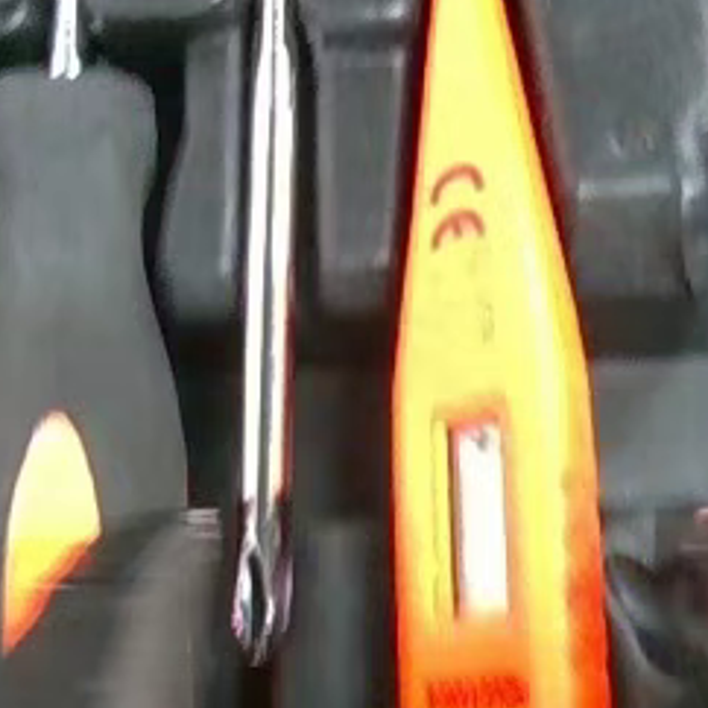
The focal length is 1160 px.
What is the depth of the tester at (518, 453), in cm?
10.5
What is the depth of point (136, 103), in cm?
11.7
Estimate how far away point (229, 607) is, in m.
0.109
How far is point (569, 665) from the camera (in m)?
0.095
